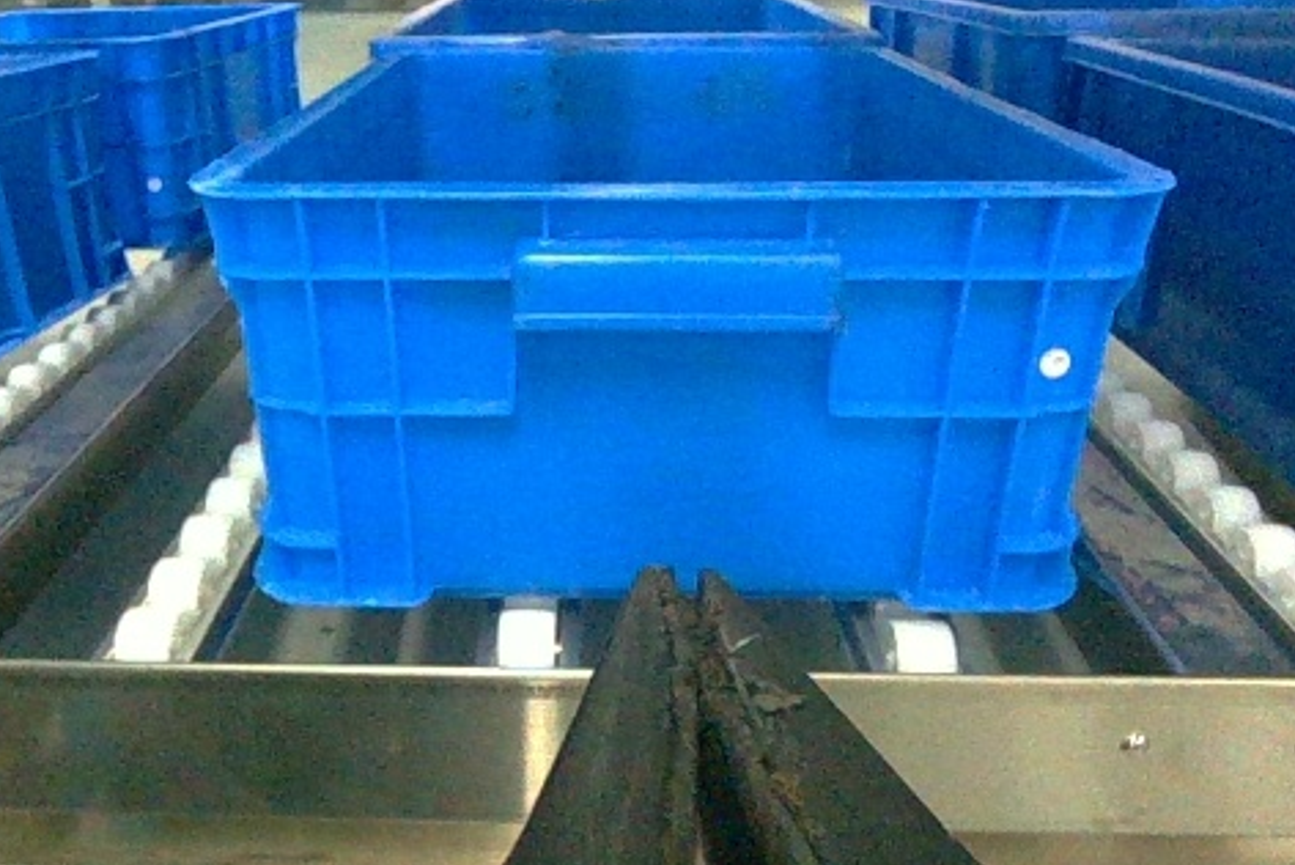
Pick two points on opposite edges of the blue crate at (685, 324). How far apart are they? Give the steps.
Actual size ≈ 29.0 cm
Opposite edges: (244, 322), (1109, 326)
Size in pixels = sqrt((1109 - 244)^2 + (326 - 322)^2) = 865 px
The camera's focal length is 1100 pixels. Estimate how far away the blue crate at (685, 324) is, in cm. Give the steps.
Depth = focal length * actual size / size in pixels = 1100 * 29.0 / 865 = 36.9 cm
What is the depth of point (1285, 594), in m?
0.450
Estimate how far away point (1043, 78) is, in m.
0.774
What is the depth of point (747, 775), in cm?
7.5
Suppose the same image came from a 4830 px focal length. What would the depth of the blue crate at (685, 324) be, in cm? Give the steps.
Depth = focal length * actual size / size in pixels = 4830 * 29.0 / 865 = 161.9 cm
